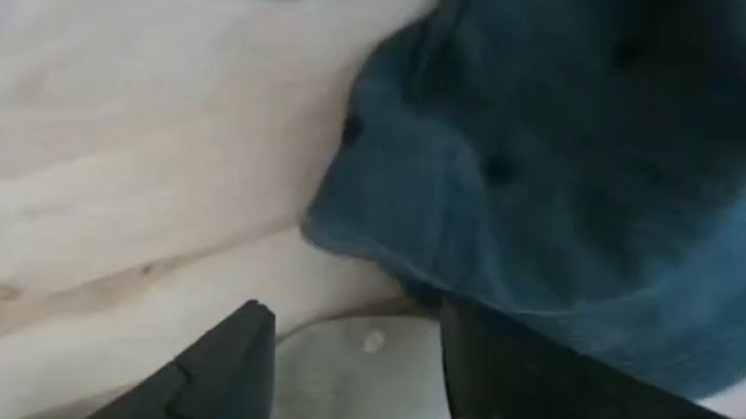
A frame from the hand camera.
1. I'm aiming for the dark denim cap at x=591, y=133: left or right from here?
right
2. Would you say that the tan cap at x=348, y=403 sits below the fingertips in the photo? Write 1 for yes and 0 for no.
1
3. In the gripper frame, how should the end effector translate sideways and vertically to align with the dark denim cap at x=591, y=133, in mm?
right: 88, up: 23
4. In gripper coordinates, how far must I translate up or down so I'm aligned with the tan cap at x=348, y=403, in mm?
down: 102
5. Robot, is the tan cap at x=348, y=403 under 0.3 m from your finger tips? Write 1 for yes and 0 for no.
1
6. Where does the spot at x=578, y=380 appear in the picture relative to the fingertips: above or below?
below
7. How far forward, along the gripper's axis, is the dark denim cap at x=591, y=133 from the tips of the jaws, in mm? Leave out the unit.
80
